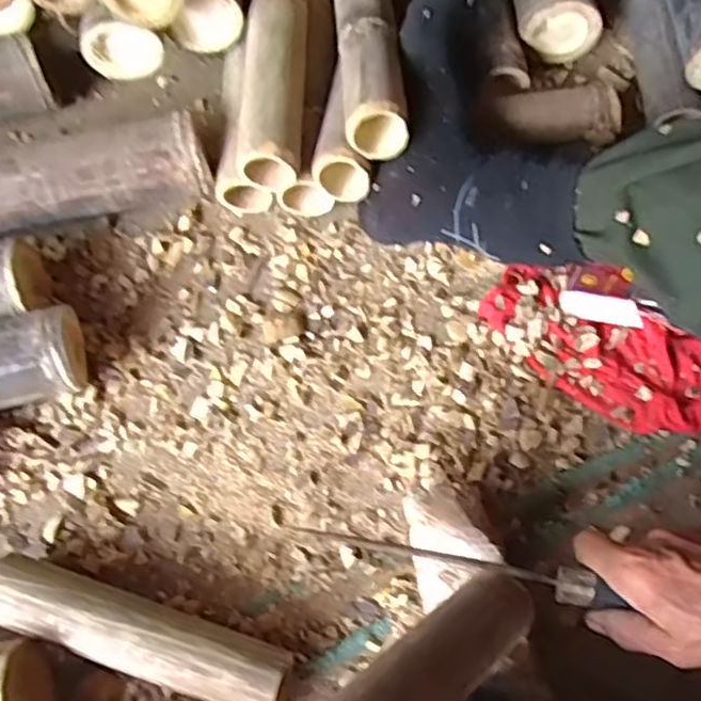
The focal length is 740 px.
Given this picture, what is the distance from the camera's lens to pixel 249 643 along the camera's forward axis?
53.0 centimetres

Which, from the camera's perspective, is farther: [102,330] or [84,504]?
[102,330]

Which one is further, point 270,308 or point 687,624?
point 270,308

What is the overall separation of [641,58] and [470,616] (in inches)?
22.48

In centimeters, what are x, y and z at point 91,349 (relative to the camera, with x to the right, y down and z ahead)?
(-22.9, 0.1, 67.2)

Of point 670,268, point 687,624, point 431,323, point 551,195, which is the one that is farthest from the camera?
point 431,323

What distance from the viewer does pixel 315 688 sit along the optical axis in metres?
0.548

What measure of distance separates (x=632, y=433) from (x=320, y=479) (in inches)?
10.55

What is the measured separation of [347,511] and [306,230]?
276 millimetres

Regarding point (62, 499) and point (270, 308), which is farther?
point (270, 308)

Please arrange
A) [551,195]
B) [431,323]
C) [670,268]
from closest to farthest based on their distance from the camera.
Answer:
1. [670,268]
2. [551,195]
3. [431,323]

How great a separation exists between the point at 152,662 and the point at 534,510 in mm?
310

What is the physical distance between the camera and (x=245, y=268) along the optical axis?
71.0 centimetres

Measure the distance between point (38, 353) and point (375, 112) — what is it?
13.06 inches

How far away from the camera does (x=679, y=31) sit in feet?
2.257

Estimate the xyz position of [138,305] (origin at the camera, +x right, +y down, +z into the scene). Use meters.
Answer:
(-0.195, -0.039, 0.701)

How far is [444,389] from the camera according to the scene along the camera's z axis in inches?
25.29

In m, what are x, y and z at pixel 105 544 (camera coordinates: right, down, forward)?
(-0.198, 0.159, 0.603)

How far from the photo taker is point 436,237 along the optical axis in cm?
66.4

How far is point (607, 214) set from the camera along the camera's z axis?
0.543m

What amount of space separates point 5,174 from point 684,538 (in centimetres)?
62.3

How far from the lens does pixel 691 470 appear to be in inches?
23.38

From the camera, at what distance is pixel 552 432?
621 millimetres
